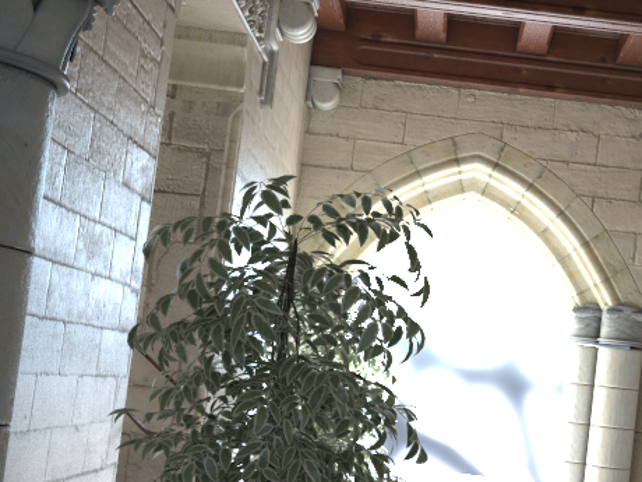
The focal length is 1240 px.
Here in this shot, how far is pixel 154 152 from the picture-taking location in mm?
3921

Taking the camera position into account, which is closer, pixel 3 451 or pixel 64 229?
pixel 3 451

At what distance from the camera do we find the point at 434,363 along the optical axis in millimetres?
8987

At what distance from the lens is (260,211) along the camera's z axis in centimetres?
606

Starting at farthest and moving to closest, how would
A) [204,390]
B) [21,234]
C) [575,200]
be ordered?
[575,200]
[204,390]
[21,234]

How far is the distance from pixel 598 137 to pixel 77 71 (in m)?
4.66

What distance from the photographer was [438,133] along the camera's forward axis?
7.29m

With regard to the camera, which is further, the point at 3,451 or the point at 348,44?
the point at 348,44

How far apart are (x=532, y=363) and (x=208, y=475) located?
652 cm

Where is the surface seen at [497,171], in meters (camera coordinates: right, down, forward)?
(1.04, -0.41, 7.23)

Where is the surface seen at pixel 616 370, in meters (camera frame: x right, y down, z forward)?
(1.71, 0.75, 7.00)

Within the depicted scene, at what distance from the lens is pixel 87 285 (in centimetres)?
337

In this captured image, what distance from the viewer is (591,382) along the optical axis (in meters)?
7.17

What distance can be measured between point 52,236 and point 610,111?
4.84 meters

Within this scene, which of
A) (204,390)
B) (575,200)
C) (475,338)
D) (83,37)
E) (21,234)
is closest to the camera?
(21,234)

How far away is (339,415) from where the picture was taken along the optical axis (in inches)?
108

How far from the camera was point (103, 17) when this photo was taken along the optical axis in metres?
3.27

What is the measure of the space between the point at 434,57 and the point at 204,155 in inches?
92.0

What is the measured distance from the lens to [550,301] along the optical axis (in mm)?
8966

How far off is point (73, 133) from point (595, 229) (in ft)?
15.0

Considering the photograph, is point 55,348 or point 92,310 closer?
point 55,348

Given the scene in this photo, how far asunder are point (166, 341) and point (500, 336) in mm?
6387

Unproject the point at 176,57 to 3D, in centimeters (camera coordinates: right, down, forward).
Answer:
(-60, -76, 533)
